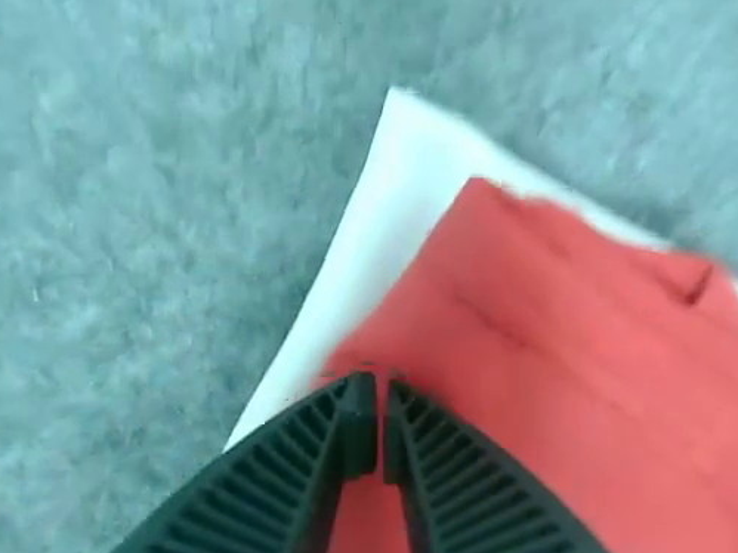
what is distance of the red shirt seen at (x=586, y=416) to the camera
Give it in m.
~0.136 meters
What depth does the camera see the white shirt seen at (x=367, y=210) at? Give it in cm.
~15.8 centimeters
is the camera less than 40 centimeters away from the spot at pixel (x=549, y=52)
yes
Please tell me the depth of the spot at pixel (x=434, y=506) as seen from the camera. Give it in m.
~0.097 meters
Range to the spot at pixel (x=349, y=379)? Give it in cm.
~13.1 centimeters
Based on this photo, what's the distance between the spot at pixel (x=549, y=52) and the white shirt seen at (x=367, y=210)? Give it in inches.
~2.6 inches
